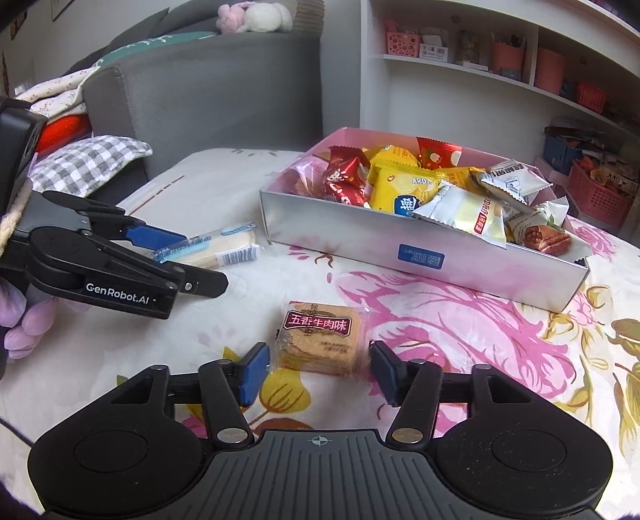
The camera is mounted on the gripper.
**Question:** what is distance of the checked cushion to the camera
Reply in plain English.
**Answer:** Roughly 31.3 cm.

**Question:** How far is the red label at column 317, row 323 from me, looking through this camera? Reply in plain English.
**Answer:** 14.1 cm, roughly.

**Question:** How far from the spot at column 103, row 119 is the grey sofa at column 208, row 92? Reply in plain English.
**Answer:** The distance is about 22.5 cm.

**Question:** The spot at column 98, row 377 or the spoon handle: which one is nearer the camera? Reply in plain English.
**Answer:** This photo doesn't show any spoon handle.

